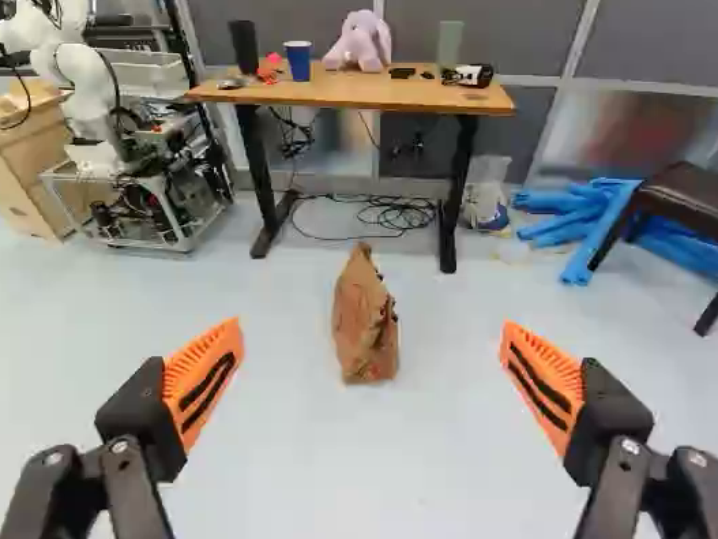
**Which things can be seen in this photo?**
A brown paper bag, a wooden-topped table, a stuffed toy, cups, cables, a white robot arm, blue rolled material and orange gripper fingers.

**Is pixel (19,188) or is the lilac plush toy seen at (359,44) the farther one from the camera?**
pixel (19,188)

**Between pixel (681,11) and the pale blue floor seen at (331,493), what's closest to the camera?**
pale blue floor seen at (331,493)

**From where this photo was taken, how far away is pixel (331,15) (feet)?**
4.5

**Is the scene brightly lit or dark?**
Brightly lit

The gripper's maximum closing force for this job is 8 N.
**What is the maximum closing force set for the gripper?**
8 N

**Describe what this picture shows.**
A gripper with two orange fingers faces a crumpled brown paper bag on a pale floor, with a table holding various items behind it.

